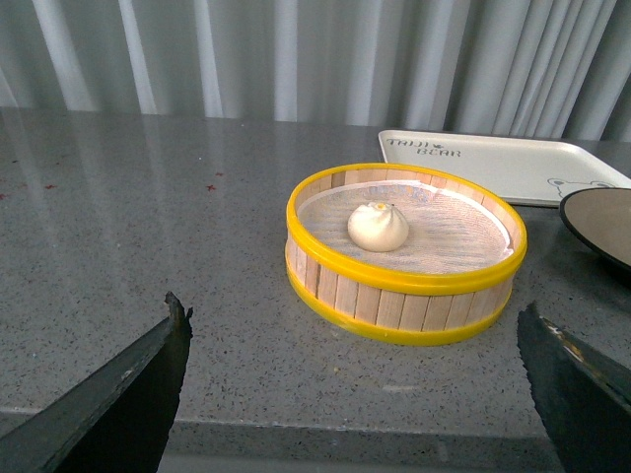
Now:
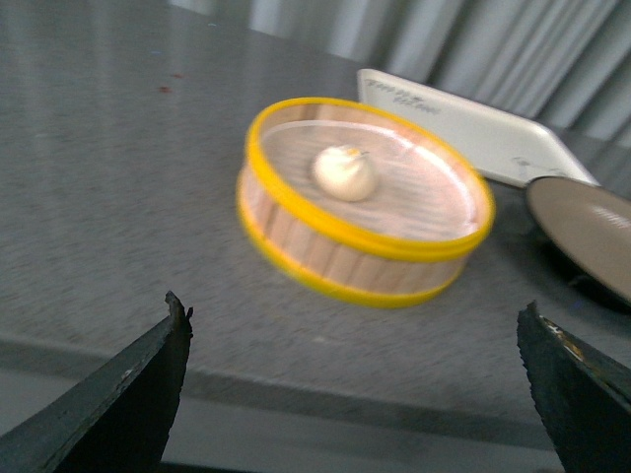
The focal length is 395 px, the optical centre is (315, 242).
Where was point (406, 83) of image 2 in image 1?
[425, 134]
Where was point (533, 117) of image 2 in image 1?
[559, 137]
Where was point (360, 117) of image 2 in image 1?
[383, 175]
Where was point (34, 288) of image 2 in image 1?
hidden
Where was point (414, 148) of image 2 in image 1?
[439, 191]
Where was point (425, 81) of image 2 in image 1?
[442, 129]
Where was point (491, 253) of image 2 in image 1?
[541, 275]
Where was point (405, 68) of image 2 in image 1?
[421, 122]
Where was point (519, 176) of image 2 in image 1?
[555, 196]
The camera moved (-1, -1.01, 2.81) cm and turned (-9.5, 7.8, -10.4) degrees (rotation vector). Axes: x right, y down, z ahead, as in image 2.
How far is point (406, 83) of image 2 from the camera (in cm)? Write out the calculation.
Same point in image 1: (425, 134)
Lens distortion: small
Without the rotation = (425, 134) rotated by (9.5, -7.8, 10.4) degrees = (397, 83)
Parallax in x = 397 - 406 = -9 px, too small to triangulate
Estimated depth ~ 71.8 cm
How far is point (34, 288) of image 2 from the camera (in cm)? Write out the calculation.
Same point in image 1: hidden, so can't triangulate
Estimated depth ~ 24.0 cm
